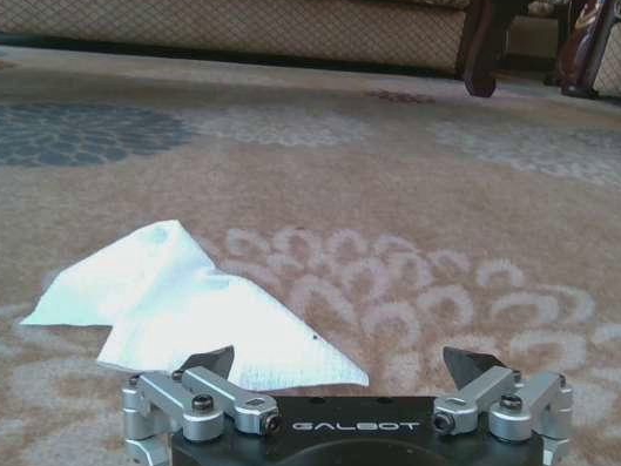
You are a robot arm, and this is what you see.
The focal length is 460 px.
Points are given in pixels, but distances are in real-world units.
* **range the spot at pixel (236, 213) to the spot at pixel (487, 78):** 50.0 inches
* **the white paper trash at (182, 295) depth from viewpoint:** 10.3 inches
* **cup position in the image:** not in this picture
